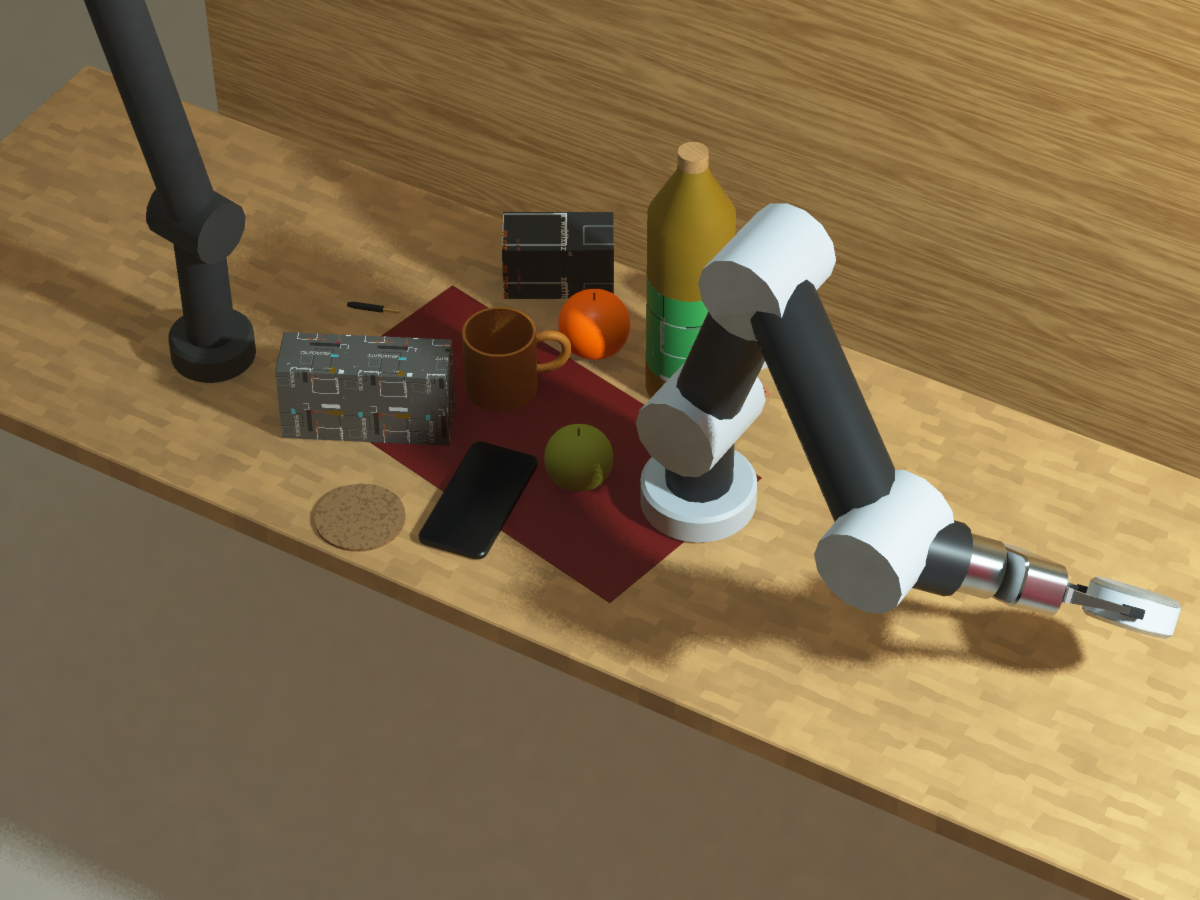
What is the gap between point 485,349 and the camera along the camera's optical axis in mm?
3053

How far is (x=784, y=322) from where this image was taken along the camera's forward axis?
261.3 centimetres

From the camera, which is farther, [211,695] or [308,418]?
[211,695]

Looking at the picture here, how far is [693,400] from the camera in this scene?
277.9cm

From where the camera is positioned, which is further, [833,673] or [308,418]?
[308,418]

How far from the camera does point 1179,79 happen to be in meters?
2.960

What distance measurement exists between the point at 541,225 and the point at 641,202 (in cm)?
37.1

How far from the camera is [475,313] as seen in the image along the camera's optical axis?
3013mm

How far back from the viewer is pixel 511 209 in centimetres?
359.9

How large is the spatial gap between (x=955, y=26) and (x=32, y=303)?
40.42 inches

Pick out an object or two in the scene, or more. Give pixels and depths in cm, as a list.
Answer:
- phone [478, 500]: 291.9 cm
- box [557, 254]: 310.1 cm

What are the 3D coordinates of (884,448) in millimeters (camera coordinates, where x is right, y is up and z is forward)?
(253, 1, 2598)

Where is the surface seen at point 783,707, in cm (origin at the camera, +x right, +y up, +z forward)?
(17.2, -24.1, 273.9)

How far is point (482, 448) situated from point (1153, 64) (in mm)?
784

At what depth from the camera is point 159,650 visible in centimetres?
375.1

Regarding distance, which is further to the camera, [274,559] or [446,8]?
[274,559]

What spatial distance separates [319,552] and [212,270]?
1.040 ft

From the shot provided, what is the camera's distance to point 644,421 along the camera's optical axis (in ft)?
9.245
